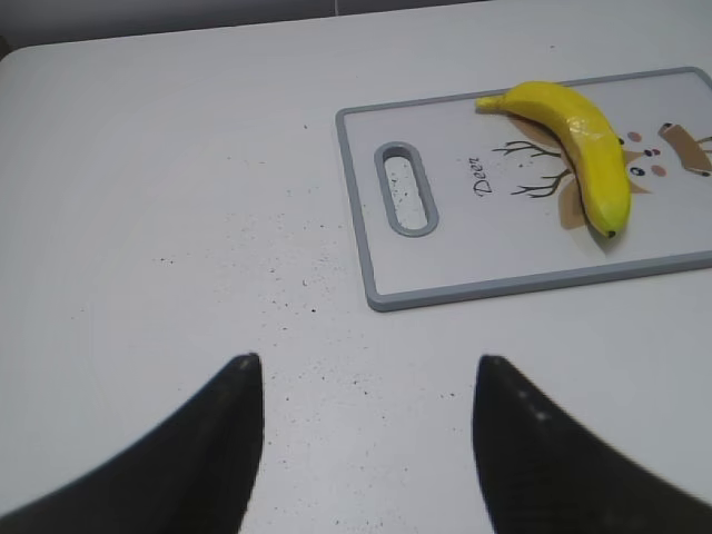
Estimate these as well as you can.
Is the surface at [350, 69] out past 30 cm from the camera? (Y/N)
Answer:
Y
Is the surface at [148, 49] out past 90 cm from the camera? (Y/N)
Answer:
N
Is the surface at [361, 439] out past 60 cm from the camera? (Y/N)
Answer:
N
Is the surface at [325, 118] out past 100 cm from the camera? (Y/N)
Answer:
N
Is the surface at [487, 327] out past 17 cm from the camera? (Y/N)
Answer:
Y
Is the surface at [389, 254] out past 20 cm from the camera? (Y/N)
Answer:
Y
